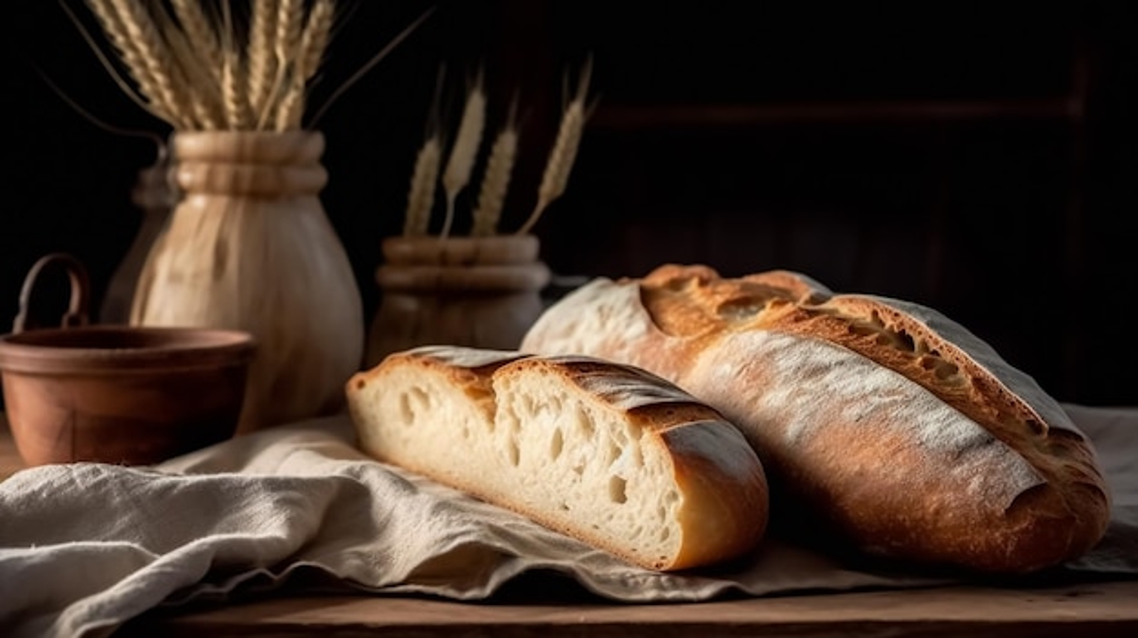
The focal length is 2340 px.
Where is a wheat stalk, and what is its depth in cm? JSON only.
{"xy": [562, 151], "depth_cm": 132.8}
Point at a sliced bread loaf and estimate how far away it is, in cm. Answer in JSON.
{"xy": [569, 448], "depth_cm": 101.4}
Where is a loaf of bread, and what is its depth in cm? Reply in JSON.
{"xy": [858, 411], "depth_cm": 98.6}
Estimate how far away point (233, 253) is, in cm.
123.4
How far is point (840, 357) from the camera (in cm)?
102.4
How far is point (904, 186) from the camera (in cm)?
163.6
